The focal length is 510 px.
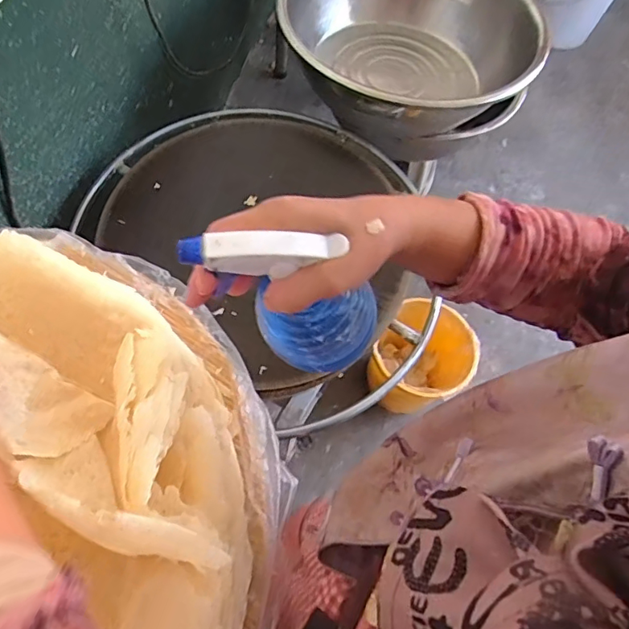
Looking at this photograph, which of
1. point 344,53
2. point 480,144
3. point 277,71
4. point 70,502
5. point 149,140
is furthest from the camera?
point 277,71

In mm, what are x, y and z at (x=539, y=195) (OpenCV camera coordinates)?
(749, -402, 1736)

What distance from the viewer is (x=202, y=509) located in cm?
36.1

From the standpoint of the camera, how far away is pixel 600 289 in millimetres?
367

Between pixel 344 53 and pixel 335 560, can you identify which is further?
pixel 344 53

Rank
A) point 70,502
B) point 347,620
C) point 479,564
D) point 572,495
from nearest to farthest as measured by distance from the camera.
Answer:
point 479,564 < point 572,495 < point 70,502 < point 347,620

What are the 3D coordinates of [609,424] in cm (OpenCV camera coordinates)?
(15.3, 5.6, 28.2)

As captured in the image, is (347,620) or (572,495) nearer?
(572,495)

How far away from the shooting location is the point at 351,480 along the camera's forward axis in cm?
41.4

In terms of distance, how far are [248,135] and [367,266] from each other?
0.845 metres

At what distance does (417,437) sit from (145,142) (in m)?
0.956

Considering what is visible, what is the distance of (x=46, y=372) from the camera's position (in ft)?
1.428

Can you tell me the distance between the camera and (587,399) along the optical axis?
29.7cm

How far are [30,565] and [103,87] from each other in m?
1.065

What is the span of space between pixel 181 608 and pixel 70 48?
955 mm

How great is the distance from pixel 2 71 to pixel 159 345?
0.627 m

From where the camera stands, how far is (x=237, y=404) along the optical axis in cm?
50.6

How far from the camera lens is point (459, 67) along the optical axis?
1.320 m

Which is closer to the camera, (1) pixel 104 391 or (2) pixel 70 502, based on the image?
(2) pixel 70 502

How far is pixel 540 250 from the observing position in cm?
36.5

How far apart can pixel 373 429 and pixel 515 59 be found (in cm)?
101.0

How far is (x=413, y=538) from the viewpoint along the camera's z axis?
235 mm

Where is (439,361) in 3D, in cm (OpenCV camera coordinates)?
(31.2, 11.4, 132.5)
